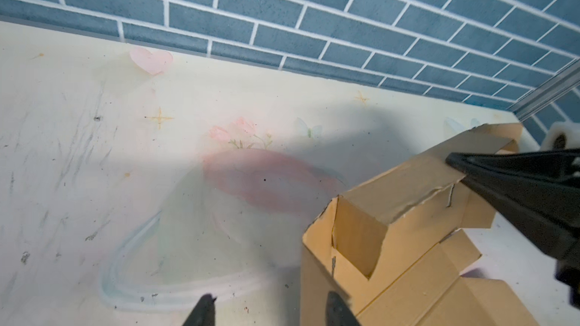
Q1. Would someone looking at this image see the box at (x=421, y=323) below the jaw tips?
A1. yes

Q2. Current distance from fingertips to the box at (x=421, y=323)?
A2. around 24.9 cm

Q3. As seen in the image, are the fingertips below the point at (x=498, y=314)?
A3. no

